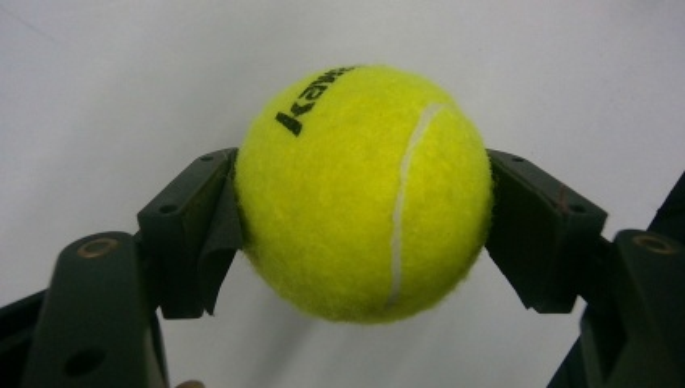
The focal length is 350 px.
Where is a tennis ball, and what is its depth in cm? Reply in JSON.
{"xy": [364, 183], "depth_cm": 6.5}
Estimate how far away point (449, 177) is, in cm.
7.0
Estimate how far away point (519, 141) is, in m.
0.167
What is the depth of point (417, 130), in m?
0.068
